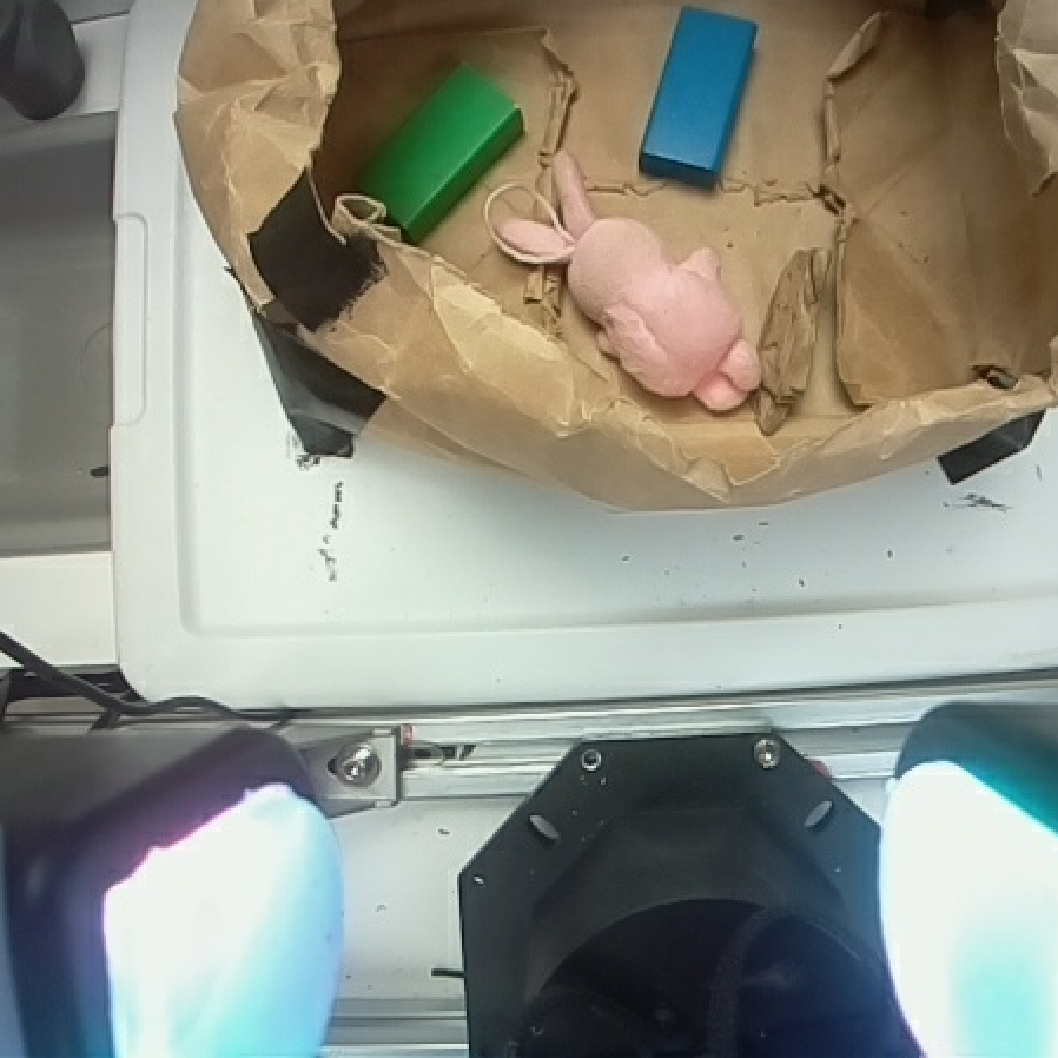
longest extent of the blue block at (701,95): 6.5 cm
